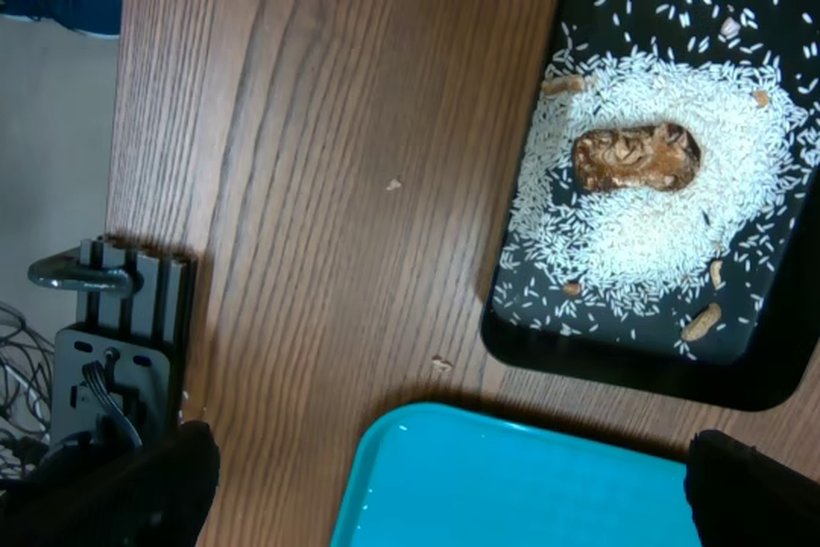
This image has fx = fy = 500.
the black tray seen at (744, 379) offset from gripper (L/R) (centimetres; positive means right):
18.2
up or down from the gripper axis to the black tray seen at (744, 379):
down
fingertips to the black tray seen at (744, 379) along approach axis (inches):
6.9
